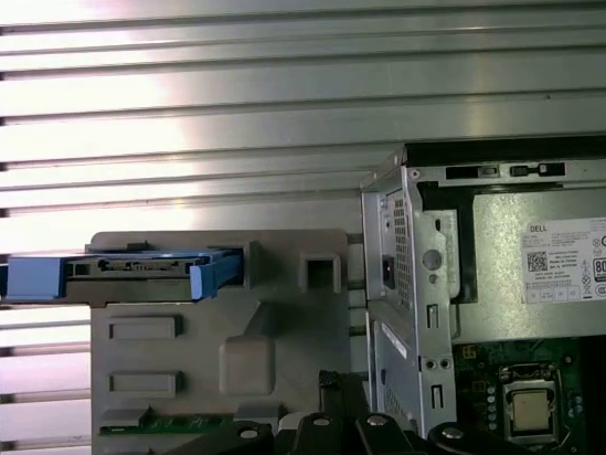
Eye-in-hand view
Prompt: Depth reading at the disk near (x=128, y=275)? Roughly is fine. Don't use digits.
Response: twenty-two centimetres

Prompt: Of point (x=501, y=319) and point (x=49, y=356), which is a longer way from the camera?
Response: point (x=49, y=356)

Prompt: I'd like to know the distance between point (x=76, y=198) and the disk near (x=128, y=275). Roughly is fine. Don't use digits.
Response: twenty centimetres

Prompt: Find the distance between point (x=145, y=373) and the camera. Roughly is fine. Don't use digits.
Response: thirty-seven centimetres

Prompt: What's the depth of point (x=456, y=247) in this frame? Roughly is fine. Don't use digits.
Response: twenty-one centimetres

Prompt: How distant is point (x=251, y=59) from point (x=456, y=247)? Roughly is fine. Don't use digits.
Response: twenty-six centimetres

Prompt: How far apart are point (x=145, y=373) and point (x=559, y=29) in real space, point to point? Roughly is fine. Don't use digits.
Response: forty-seven centimetres

